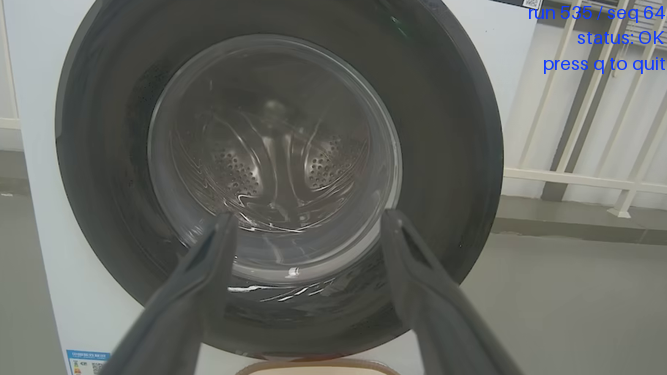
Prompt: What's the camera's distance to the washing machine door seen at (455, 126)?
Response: The camera is separated from the washing machine door seen at (455, 126) by 16.8 inches.

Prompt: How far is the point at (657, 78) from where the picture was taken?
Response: Looking through the camera, the point at (657, 78) is about 54.3 inches away.

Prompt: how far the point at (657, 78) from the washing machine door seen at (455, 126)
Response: The distance of the point at (657, 78) from the washing machine door seen at (455, 126) is about 58.5 inches.

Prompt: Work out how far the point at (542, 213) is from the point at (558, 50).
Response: As the crow flies, the point at (542, 213) to the point at (558, 50) is 26.1 inches.

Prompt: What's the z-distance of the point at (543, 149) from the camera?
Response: The camera depth at the point at (543, 149) is 59.7 inches.

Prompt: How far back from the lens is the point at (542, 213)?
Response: The camera depth at the point at (542, 213) is 62.0 inches.

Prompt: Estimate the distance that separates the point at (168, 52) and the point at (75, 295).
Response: In the real scene, the point at (168, 52) and the point at (75, 295) are separated by 15.1 inches, point to point.

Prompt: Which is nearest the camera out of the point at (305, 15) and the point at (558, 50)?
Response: Depth-wise, of the point at (305, 15) and the point at (558, 50), the nearer is the point at (305, 15).

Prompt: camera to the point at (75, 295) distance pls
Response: The camera depth at the point at (75, 295) is 19.4 inches.

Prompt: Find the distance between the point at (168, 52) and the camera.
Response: Seen from the camera, the point at (168, 52) lies at a depth of 14.9 inches.

